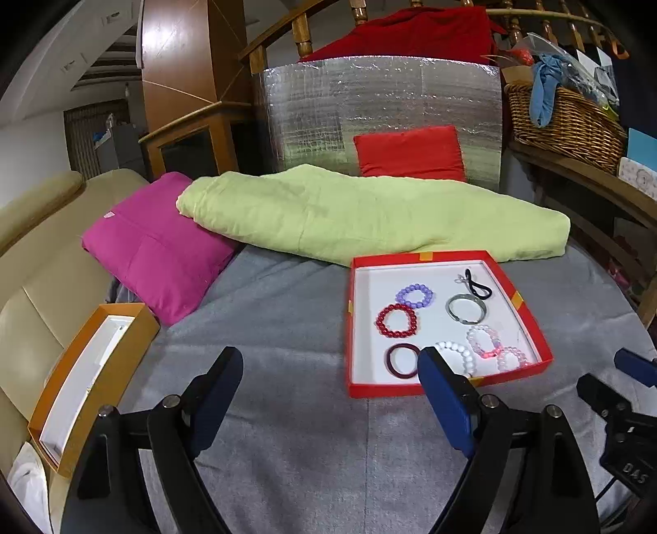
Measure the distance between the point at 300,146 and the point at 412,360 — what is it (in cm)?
95.1

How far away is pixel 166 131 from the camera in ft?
2.341

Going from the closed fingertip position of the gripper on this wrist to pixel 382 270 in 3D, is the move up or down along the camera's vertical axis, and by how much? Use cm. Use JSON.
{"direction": "up", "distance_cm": 5.5}

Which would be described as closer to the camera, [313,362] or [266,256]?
[313,362]

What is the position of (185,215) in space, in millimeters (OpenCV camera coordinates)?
(-307, -145, 469)

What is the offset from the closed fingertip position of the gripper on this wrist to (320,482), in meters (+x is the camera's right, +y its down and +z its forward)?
(-0.007, 0.157, 0.056)

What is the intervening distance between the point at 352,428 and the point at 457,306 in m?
0.235

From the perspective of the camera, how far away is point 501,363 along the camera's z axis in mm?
251

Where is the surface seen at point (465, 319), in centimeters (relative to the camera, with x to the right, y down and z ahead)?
(19.9, 5.4, 32.3)

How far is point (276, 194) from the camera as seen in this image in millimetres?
494

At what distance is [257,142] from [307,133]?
0.711 feet

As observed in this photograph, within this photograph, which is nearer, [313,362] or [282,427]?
[282,427]

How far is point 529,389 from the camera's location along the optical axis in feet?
0.700

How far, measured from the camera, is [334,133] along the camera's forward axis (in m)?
0.884

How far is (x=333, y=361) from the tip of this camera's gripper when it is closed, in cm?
19.4

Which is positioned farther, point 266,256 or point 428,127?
point 428,127

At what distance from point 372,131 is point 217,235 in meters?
0.729

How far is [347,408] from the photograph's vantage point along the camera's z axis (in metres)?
0.255

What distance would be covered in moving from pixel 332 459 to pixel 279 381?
0.121 metres

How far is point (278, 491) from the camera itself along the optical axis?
0.592 ft

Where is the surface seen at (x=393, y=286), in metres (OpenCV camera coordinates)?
(0.110, 0.007, 0.414)

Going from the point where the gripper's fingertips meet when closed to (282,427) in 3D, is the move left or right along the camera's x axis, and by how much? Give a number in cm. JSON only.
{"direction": "left", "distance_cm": 4.9}

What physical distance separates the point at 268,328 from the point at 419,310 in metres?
0.227

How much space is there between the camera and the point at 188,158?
0.816 m

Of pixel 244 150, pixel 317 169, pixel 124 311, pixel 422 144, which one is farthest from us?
pixel 244 150

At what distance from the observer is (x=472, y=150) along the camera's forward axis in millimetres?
796

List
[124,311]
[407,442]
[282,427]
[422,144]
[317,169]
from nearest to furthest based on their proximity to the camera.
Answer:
[407,442]
[282,427]
[124,311]
[317,169]
[422,144]
